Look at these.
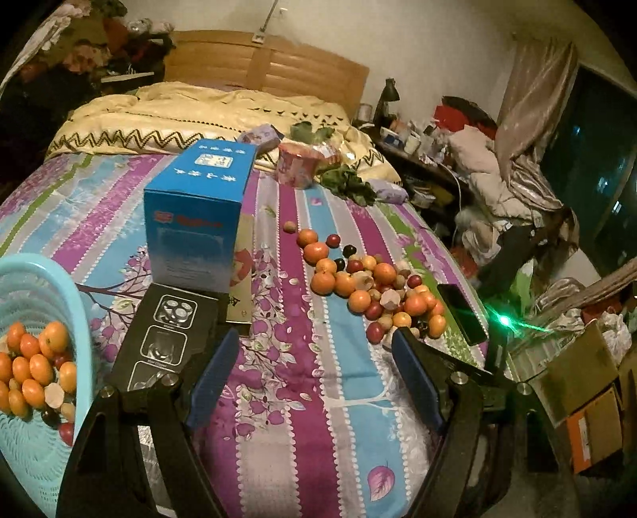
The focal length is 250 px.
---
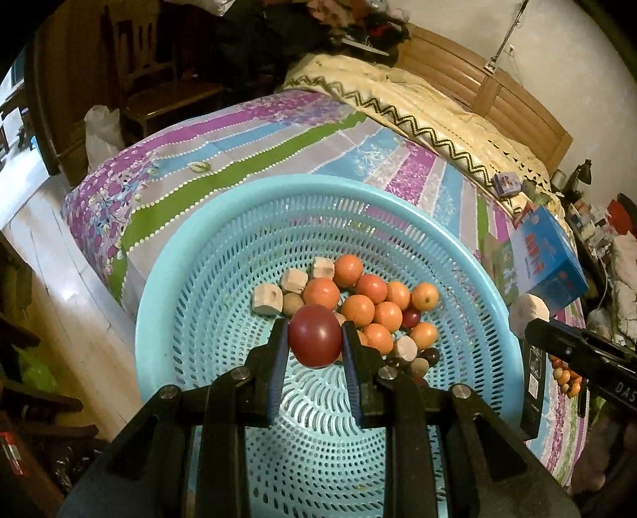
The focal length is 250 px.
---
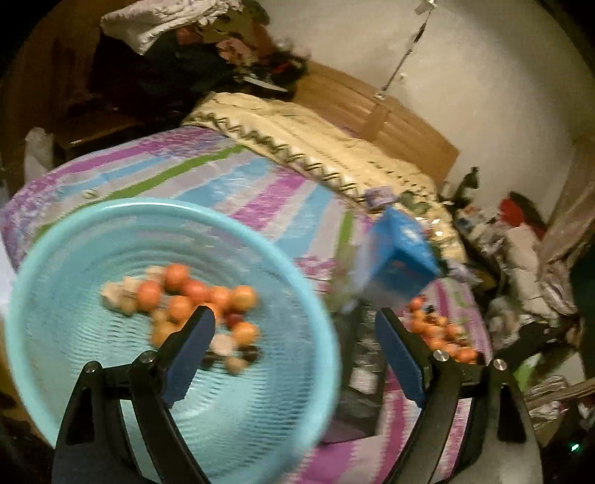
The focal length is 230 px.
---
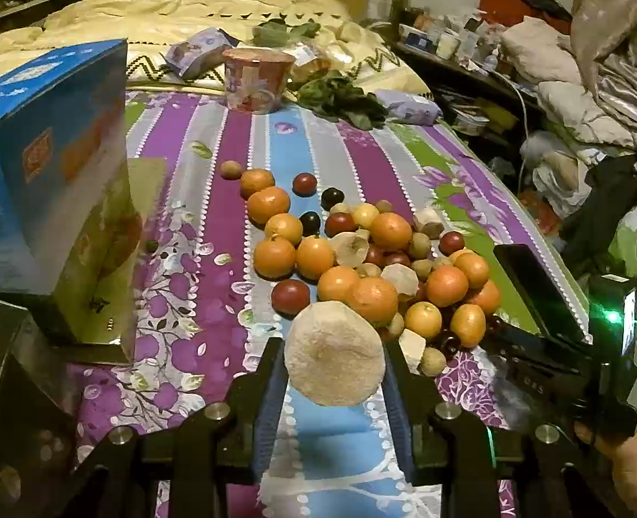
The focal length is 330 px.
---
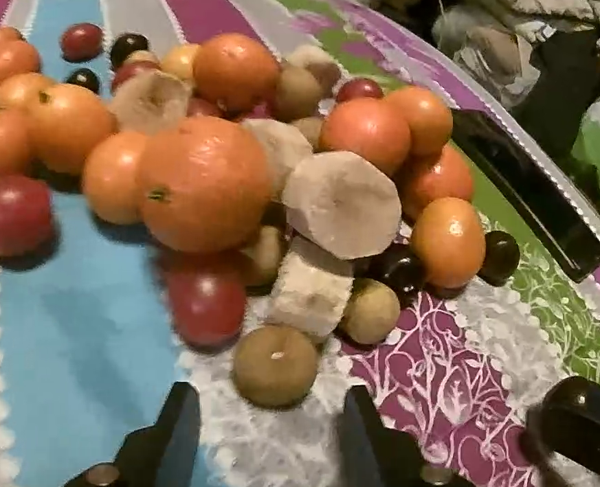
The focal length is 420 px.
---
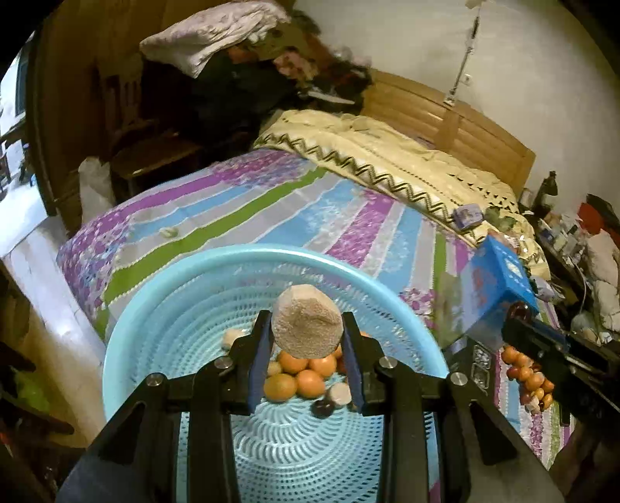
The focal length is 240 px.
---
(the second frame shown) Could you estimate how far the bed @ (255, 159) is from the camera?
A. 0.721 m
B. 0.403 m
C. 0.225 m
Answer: B
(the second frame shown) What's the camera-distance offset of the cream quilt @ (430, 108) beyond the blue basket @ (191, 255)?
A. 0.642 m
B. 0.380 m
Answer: A
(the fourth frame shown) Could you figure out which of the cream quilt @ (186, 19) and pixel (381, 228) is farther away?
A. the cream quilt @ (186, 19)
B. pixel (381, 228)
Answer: A
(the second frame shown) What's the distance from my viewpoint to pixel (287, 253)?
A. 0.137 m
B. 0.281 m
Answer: B
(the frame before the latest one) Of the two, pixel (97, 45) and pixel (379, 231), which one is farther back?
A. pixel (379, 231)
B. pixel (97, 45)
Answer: B
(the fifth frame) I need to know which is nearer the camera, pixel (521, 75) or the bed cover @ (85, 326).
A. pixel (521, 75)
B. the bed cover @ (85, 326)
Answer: B
